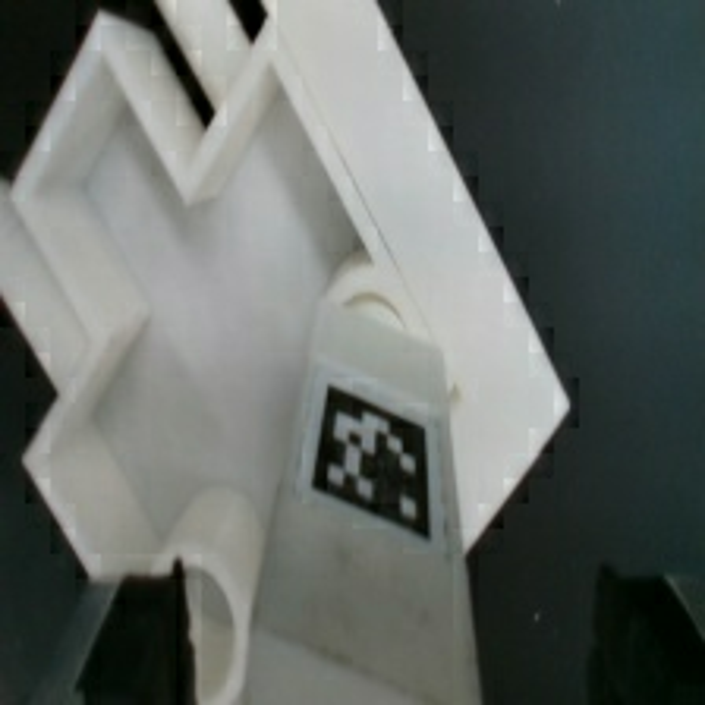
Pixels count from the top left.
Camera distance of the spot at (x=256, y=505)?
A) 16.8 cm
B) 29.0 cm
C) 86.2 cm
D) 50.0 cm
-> A)
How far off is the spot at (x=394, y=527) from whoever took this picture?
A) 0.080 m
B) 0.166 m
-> A)
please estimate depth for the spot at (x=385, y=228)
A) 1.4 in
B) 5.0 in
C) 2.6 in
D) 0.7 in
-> B)
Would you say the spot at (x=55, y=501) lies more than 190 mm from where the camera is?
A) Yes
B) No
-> B)
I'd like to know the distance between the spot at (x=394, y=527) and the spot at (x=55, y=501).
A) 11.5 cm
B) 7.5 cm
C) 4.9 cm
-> A)
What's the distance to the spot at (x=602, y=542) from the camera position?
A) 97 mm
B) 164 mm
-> B)
